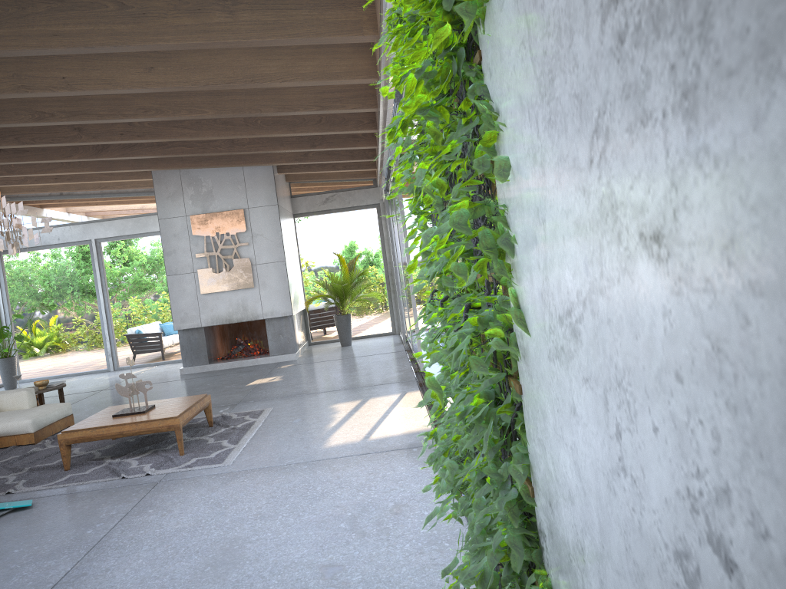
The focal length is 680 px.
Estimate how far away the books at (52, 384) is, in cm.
865.6
